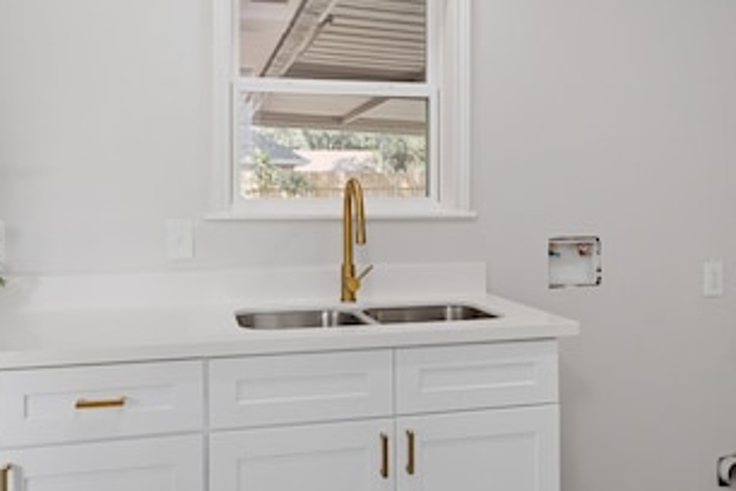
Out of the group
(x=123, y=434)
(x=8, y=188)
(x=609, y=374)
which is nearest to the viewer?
(x=123, y=434)

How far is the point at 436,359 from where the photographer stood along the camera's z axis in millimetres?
2192

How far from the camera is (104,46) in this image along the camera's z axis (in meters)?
2.53

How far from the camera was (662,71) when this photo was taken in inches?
120

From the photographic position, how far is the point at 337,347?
211 cm

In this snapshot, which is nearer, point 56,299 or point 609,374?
point 56,299

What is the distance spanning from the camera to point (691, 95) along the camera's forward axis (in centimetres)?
307

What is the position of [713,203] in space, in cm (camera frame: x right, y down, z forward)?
(134, -17, 312)

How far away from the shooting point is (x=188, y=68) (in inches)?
102

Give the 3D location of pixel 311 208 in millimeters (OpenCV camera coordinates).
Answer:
(-189, -131, 2781)

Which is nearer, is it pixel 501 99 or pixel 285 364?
pixel 285 364

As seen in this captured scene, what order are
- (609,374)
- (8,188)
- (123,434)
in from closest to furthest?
(123,434) < (8,188) < (609,374)

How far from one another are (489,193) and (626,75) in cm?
71

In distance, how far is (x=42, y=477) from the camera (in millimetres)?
1950

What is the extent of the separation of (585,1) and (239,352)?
6.05 ft

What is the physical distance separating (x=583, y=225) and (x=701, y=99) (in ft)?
2.28

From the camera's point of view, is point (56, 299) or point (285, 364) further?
point (56, 299)

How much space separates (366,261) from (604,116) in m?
1.05

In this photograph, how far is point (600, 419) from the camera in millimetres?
3035

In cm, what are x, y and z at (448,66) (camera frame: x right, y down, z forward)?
(29, -64, 286)

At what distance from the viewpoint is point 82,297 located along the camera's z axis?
2530 millimetres

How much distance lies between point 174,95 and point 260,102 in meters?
0.31

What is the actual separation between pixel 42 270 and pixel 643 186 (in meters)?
2.11
